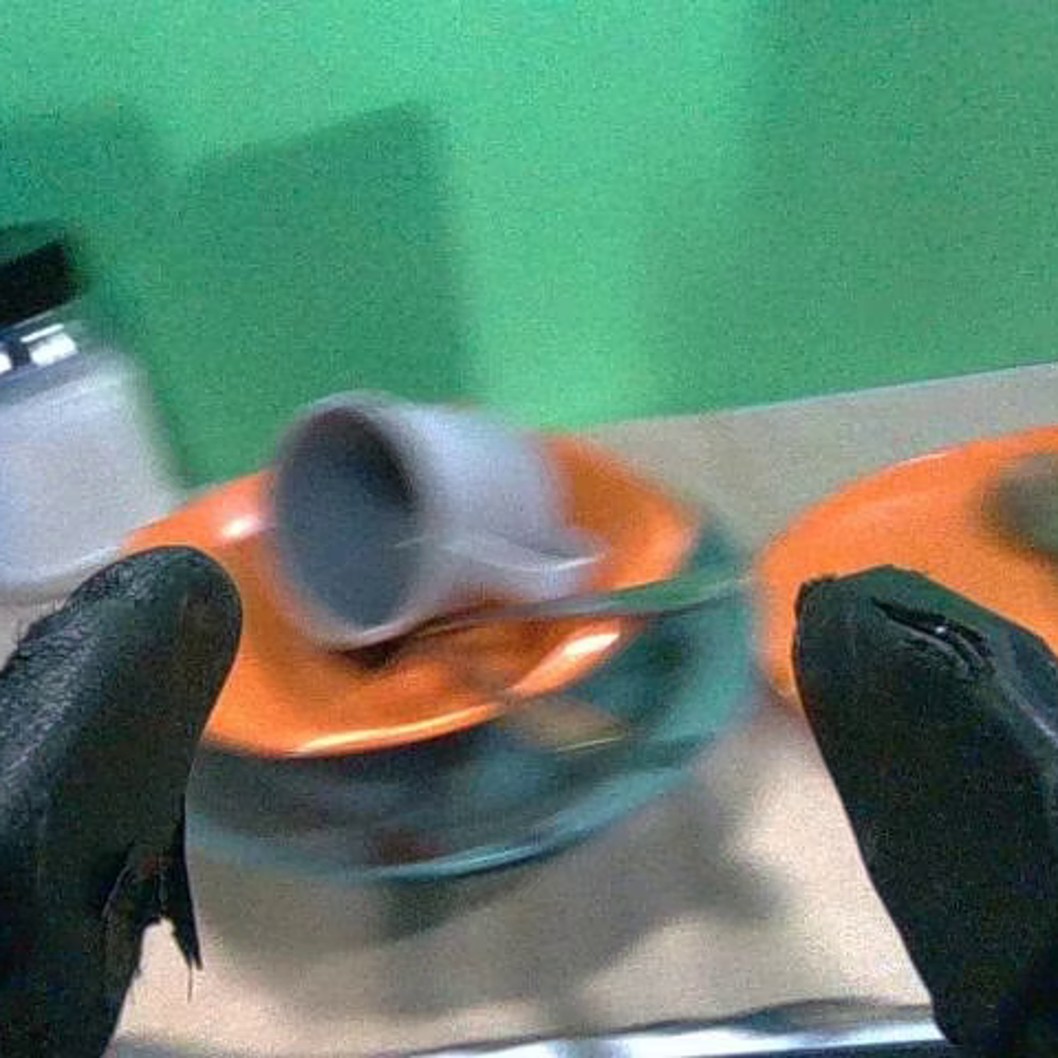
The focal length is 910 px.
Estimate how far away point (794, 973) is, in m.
0.228
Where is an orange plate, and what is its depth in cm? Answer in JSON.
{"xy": [294, 699], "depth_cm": 29.6}
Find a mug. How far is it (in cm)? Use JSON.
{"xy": [417, 512], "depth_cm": 28.4}
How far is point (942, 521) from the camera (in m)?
0.355
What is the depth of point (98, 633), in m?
0.077
